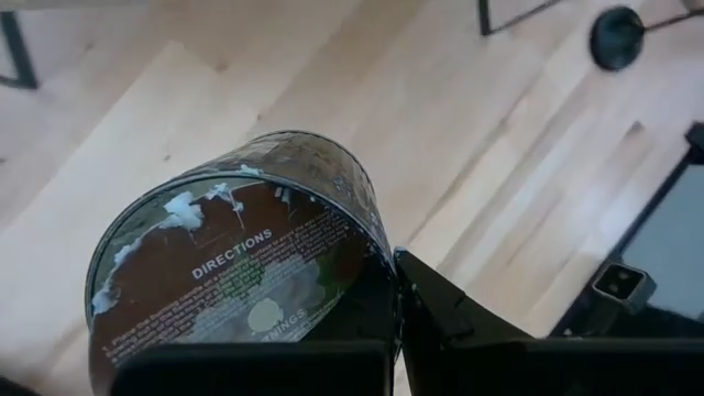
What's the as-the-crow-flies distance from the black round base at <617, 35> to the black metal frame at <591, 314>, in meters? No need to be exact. 0.33 meters
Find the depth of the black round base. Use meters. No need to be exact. 0.39 meters
